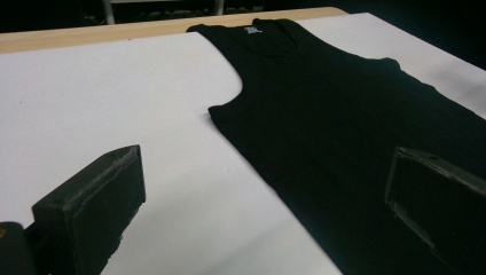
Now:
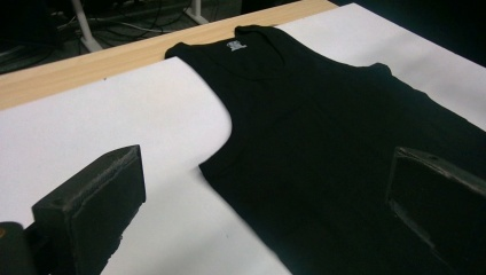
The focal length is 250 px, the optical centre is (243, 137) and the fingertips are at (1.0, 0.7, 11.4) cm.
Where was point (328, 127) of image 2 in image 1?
[334, 100]
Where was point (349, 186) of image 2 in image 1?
[351, 147]
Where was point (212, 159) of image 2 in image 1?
[222, 108]
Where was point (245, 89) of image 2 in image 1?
[258, 62]
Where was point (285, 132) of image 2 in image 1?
[293, 97]
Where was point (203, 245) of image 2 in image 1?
[207, 177]
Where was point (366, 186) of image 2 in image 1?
[368, 149]
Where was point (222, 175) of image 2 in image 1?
[230, 121]
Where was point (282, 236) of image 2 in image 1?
[282, 176]
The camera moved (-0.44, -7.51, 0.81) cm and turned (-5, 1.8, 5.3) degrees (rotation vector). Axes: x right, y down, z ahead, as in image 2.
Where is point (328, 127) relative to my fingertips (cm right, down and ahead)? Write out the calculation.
Match in image 1: (334, 100)
Lens distortion: small
With the camera's turn undone = (334, 100) rotated by (5, -1.8, -5.3) degrees = (322, 70)
Disparity in y = 70 − 127 = -57 px
Pixels from centre = 70 − 137 = -67 px
Depth = (focal length × move down − pixels from centre × move ahead) ÷ disparity = (250 × (-7.51) − (-67) × 0.81) ÷ (-57) = (-1877.5 − (-54.27)) ÷ (-57) = -1823.23 ÷ (-57) = 32.0 cm
Right of the camera = (x − centre x) × depth ÷ focal length = (328 − 243) × 32.0 ÷ 250 = 10.9 cm
Down from the camera = (y − centre y) × depth ÷ focal length = (127 − 137) × 32.0 ÷ 250 = -1.3 cm
From the fingertips = (right, down, depth) − fingertips = (10.9, -1.3, 32.0) − (1.0, 0.7, 11.4) = (9.9, -2.0, 20.6) cm
Between the fingers? no
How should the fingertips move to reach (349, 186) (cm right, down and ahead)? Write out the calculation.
Match in image 1: (351, 147)
Lens distortion: small
With the camera's turn undone = (351, 147) rotated by (5, -1.8, -5.3) degrees = (341, 116)
Disparity in y = 116 − 186 = -70 px
Pixels from centre = 116 − 137 = -21 px
Depth = (focal length × move down − pixels from centre × move ahead) ÷ disparity = (250 × (-7.51) − (-21) × 0.81) ÷ (-70) = (-1877.5 − (-17.01)) ÷ (-70) = -1860.49 ÷ (-70) = 26.6 cm
Right of the camera = (x − centre x) × depth ÷ focal length = (349 − 243) × 26.6 ÷ 250 = 11.3 cm
Down from the camera = (y − centre y) × depth ÷ focal length = (186 − 137) × 26.6 ÷ 250 = 5.2 cm
From the fingertips = (right, down, depth) − fingertips = (11.3, 5.2, 26.6) − (1.0, 0.7, 11.4) = (10.3, 4.5, 15.2) cm
Between the fingers? no
